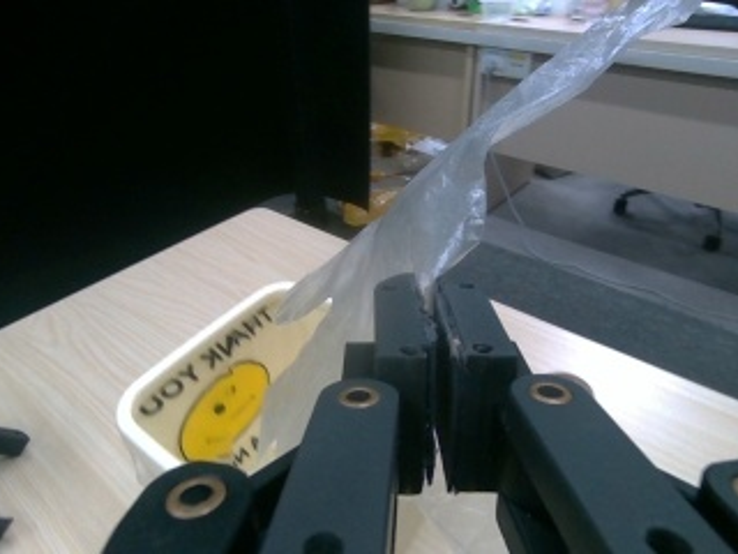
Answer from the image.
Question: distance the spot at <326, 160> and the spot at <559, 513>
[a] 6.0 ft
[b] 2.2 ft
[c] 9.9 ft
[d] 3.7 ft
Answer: a

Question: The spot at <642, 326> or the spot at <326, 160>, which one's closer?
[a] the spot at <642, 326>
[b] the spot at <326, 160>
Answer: a

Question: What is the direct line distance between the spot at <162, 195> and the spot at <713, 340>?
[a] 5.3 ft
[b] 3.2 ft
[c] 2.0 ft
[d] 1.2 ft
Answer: a

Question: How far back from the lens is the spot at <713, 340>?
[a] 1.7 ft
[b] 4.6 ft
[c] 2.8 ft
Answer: b

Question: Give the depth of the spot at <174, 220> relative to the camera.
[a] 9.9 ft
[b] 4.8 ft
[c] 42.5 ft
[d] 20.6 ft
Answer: b

